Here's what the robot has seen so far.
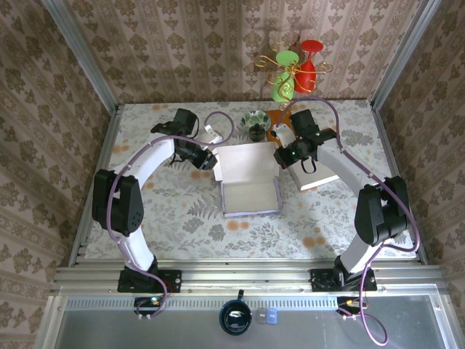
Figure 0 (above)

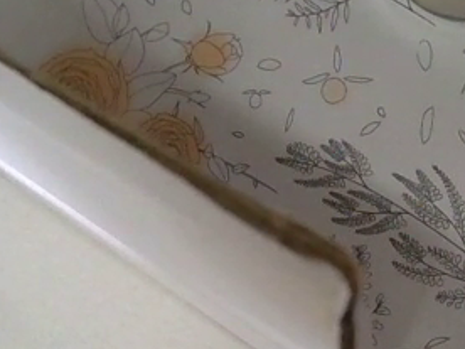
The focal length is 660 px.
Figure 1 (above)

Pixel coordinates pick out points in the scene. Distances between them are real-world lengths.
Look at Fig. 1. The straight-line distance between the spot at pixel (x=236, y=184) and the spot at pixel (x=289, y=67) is 4.6 centimeters.
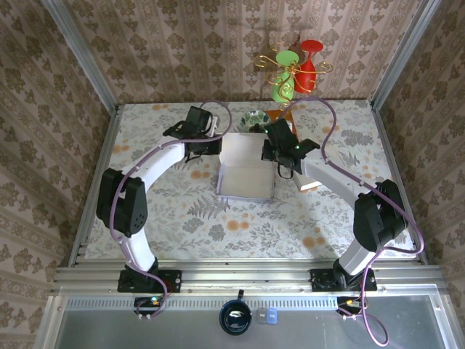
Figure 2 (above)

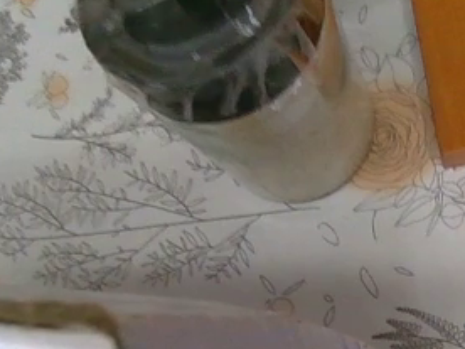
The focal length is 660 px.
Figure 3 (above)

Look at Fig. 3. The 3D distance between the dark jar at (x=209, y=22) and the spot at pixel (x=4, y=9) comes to 21.2 centimeters.
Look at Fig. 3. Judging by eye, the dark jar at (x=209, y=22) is 16.4 centimeters from the camera.
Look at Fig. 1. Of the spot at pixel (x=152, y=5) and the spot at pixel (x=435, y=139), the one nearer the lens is the spot at pixel (x=435, y=139).
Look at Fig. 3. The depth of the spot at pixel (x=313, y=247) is 25.3 centimeters.
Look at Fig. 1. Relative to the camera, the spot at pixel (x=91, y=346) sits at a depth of 23.3 centimeters.
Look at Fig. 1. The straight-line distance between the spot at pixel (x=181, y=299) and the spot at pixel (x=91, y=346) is 3.5 centimeters.
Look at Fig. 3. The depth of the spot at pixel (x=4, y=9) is 34.3 centimeters.
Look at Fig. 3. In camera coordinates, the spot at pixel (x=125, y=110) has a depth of 30.2 centimeters.
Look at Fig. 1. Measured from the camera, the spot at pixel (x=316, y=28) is 23.7 centimeters away.
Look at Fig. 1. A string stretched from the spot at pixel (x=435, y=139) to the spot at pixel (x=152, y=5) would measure 11.7 centimeters.
